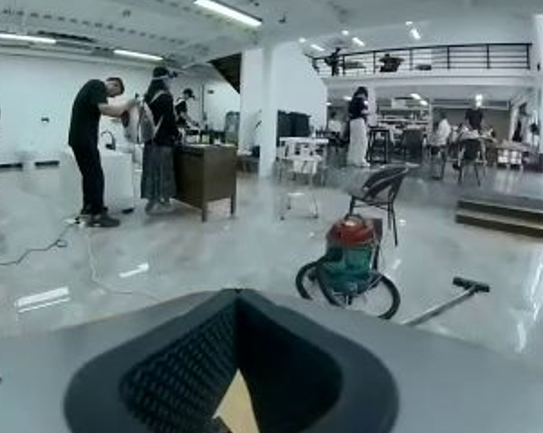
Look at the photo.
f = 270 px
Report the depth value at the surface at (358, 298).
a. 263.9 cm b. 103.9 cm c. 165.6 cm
c.
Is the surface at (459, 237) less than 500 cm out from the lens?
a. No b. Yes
b.
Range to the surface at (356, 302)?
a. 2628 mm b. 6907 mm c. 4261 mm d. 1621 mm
d.
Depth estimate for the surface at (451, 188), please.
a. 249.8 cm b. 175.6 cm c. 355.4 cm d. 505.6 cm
c.
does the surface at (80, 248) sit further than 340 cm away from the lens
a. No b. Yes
a.
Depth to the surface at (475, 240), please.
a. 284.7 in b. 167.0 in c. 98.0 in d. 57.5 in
c.
